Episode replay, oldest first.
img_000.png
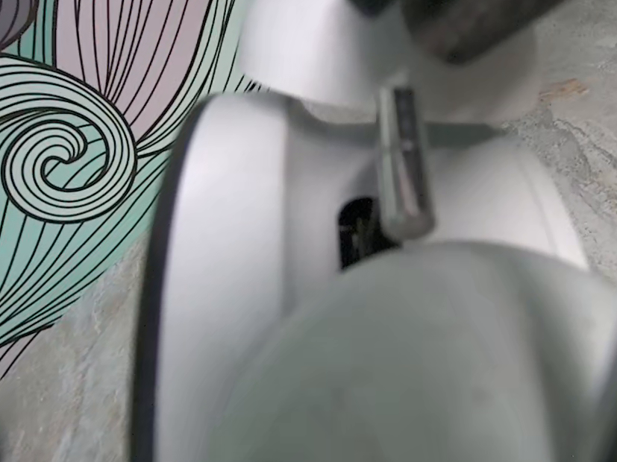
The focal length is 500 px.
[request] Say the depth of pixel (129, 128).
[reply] 52.7 cm
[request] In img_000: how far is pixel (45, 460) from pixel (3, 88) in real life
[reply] 27.5 cm
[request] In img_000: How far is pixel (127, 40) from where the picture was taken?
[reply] 50.0 cm
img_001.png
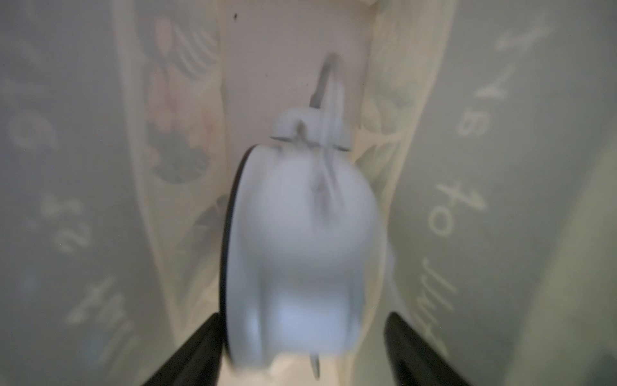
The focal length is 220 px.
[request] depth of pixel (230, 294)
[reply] 8.4 cm
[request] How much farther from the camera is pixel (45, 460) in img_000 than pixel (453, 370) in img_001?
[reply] 36.2 cm
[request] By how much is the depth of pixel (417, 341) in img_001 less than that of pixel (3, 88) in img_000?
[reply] 39.0 cm
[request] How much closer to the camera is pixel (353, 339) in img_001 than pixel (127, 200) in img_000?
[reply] 45.9 cm
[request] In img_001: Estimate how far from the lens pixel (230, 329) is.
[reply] 8.5 cm
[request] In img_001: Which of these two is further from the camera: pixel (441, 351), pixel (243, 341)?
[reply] pixel (441, 351)
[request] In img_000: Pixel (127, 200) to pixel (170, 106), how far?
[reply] 9.7 cm
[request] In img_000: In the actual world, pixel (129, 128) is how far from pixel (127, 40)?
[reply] 7.7 cm
